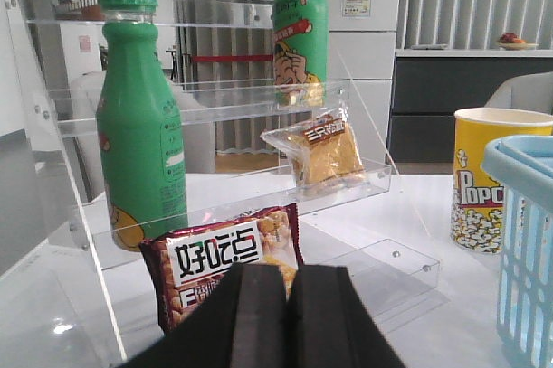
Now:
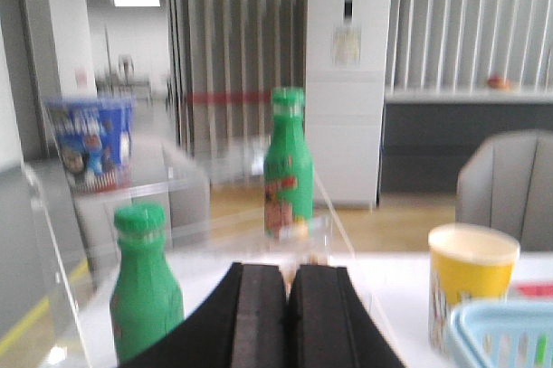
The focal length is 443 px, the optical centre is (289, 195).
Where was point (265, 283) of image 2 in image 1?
on the gripper
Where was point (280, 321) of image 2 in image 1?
on the gripper
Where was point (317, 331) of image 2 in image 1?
on the gripper
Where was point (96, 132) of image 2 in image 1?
out of view
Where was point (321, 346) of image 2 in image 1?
on the gripper
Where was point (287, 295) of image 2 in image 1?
on the gripper
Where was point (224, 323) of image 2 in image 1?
on the gripper
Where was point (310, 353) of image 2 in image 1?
on the gripper
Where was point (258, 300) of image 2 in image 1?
on the gripper
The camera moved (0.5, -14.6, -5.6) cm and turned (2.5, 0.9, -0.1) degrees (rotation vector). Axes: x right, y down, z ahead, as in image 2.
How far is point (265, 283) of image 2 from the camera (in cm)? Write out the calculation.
Same point in image 1: it moves with the camera, so can't triangulate
Estimated depth ≈ 10.5 cm
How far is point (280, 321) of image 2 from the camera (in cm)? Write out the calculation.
Same point in image 1: it moves with the camera, so can't triangulate
Estimated depth ≈ 9.1 cm
